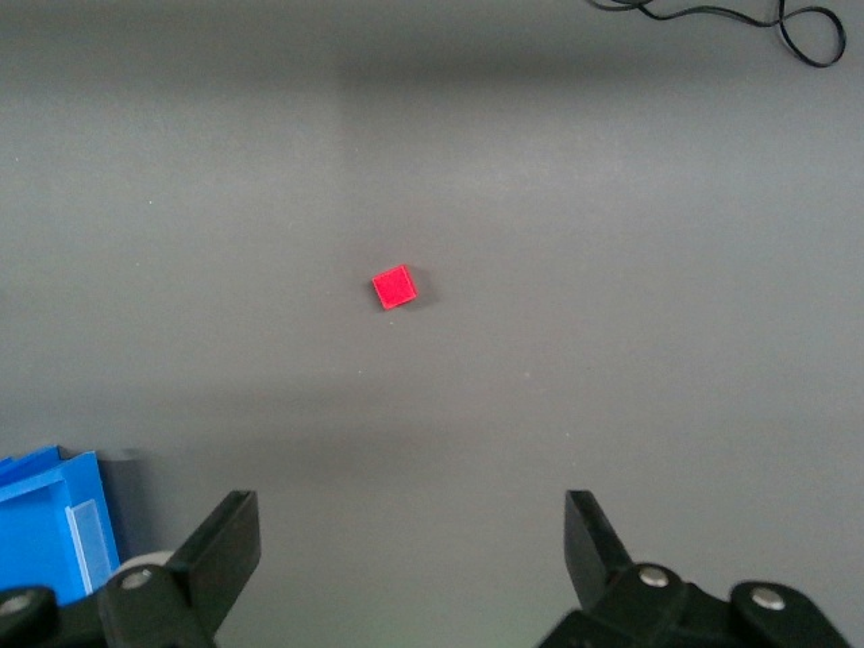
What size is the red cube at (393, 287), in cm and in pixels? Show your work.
Real size ≈ 4.3 cm
Opposite edges: (377, 295), (413, 280)
Size in the image = √((413 − 377)² + (295 − 280)²) = 39 px
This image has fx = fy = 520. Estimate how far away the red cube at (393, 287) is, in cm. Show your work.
Depth = focal length × real size ÷ size in the image = 520 × 4.3 ÷ 39 = 57.3 cm
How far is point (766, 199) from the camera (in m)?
0.57
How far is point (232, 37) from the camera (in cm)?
54.5
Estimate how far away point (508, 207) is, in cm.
57.3
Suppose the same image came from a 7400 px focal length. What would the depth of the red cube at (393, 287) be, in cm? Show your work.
Depth = focal length × real size ÷ size in the image = 7400 × 4.3 ÷ 39 = 815.9 cm
